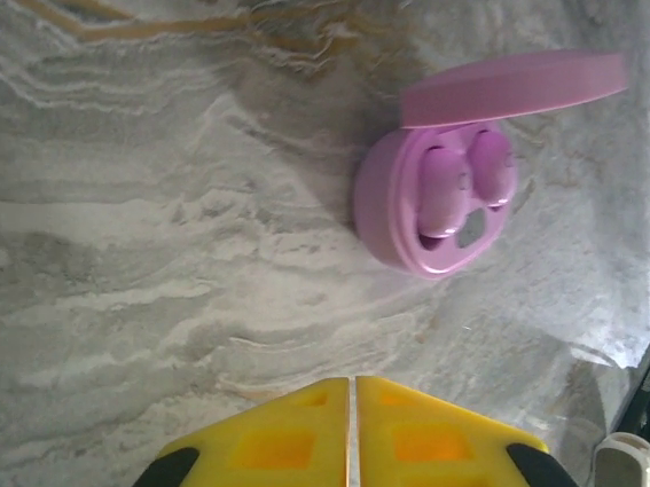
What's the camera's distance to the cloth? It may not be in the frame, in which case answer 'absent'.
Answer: absent
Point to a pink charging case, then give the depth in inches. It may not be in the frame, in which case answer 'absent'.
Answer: (x=382, y=217), 4.1 inches
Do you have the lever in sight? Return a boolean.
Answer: false
